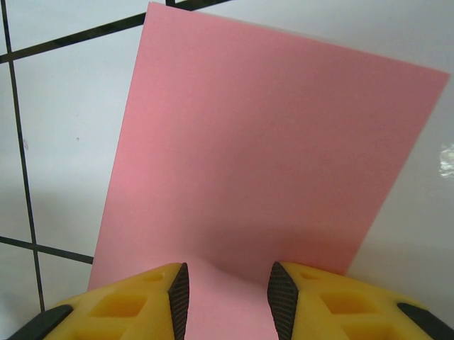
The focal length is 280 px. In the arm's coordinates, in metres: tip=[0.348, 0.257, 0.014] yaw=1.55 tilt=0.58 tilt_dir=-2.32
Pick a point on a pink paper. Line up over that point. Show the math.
Pink paper: pixel (267, 139)
Going straight down, the gripper lands at: (239, 270)
Error right in the image ≈ 0.011 m
Error up in the image ≈ 0.045 m
Image right, in the arm's axes = (cos(yaw), sin(yaw)) = (cos(1.55), sin(1.55)) = (0.021, 1.000)
Image up, in the arm's axes = (-sin(yaw), cos(yaw)) = (-1.000, 0.021)
Move = error right × image right + error up × image up = 0.011 × (0.021, 1.000) + 0.045 × (-1.000, 0.021) = (-0.045, 0.012) m
Target = tip + move = (0.348, 0.257) + (-0.045, 0.012) = (0.303, 0.269) m
Length of the move = √((-0.045)² + 0.012²) = 0.047 m
Lined up before the move (within 0.02 m)? 0.047 ≥ 0.02, so no
